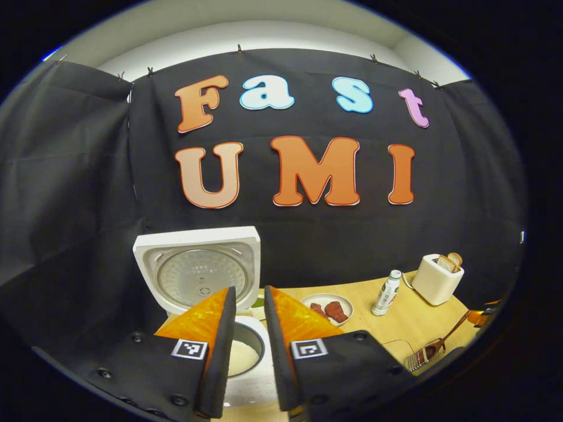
**Question:** Give the depth of the spot at (x=317, y=190) relative to the camera. Report lengths in inches. Tell me briefly.
**Answer:** The camera depth at the spot at (x=317, y=190) is 28in.

**Question:** The spot at (x=235, y=266) or the spot at (x=393, y=271): which one is nearer the camera? Use a full sentence.
**Answer:** The nearer to the camera, of the spot at (x=235, y=266) and the spot at (x=393, y=271), is the spot at (x=235, y=266).

**Question:** How far is it from the spot at (x=304, y=314) over to the spot at (x=235, y=266) (inches)? Use a full sentence.
**Answer:** The distance of the spot at (x=304, y=314) from the spot at (x=235, y=266) is about 11in.

**Question:** Which of these is closer to the viewer: the spot at (x=92, y=204) or the spot at (x=304, y=314)? Use a full sentence.
**Answer:** Of the spot at (x=92, y=204) and the spot at (x=304, y=314), the one in front from the camera's view is the spot at (x=304, y=314).

**Question:** The spot at (x=330, y=265) — depth (inches)? Use a full sentence.
**Answer:** The range from the camera to the spot at (x=330, y=265) is 30in.

**Question:** How far are the spot at (x=317, y=190) and the spot at (x=393, y=271) from each other (inches)? Use a full sentence.
**Answer:** The Euclidean distance from the spot at (x=317, y=190) to the spot at (x=393, y=271) measures 17in.

**Question:** Need depth of the spot at (x=277, y=92) from the camera. Report lengths in inches. Use a full sentence.
**Answer:** The distance between the lens and the spot at (x=277, y=92) is 26in.

